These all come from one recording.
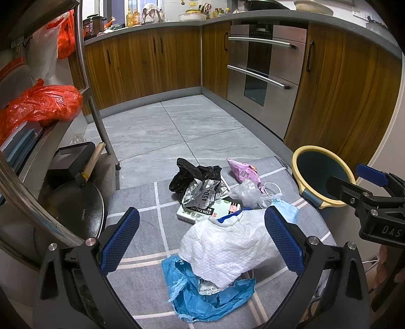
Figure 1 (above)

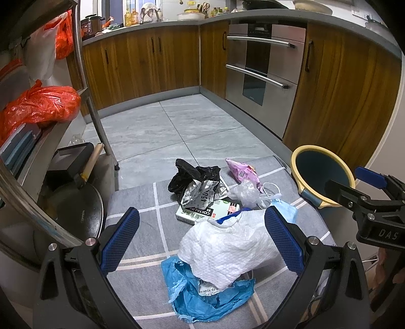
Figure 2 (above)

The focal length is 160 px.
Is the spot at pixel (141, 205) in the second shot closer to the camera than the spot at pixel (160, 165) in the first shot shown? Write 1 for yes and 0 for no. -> 1
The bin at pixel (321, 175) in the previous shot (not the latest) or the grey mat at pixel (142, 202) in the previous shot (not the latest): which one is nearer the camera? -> The grey mat
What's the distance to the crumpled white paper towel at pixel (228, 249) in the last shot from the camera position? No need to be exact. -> 165 mm
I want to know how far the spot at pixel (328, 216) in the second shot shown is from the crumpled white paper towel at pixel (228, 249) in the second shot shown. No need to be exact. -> 362 mm
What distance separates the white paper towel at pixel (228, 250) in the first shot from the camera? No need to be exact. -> 165 mm
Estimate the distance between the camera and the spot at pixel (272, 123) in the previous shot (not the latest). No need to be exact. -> 783 mm
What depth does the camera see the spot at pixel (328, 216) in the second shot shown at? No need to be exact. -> 310 mm
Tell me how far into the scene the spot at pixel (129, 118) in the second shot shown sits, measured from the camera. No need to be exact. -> 1193 mm
